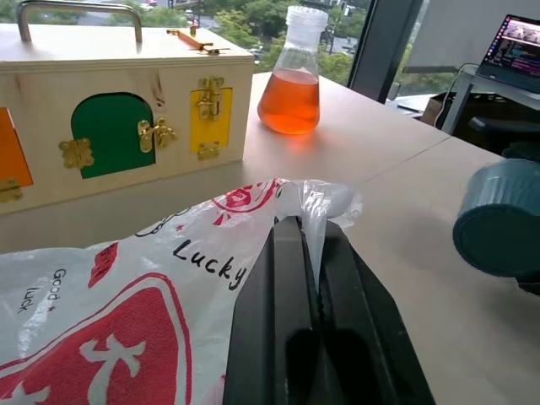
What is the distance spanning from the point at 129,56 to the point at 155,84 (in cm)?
3.0

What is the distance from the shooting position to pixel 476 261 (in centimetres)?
27.0

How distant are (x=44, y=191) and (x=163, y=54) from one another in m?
0.161

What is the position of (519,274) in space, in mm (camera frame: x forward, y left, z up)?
(257, -196, -56)

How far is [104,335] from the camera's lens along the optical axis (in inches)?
4.70

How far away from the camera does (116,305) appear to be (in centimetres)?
12.8

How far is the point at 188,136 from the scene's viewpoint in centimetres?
34.8

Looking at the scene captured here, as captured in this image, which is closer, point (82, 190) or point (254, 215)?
point (254, 215)

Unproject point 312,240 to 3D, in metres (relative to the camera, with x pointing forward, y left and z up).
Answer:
(0.077, -0.010, -0.009)

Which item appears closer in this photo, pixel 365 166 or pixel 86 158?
pixel 86 158

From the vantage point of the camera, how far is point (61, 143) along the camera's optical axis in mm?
278

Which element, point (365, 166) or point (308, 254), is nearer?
point (308, 254)

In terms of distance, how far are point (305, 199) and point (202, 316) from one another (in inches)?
2.13

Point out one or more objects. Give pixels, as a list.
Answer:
- mug (501, 214)

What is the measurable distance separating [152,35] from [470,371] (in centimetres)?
40.6

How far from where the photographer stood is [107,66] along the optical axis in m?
0.265

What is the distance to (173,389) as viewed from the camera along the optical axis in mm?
103

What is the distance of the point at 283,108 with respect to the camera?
1.538 ft
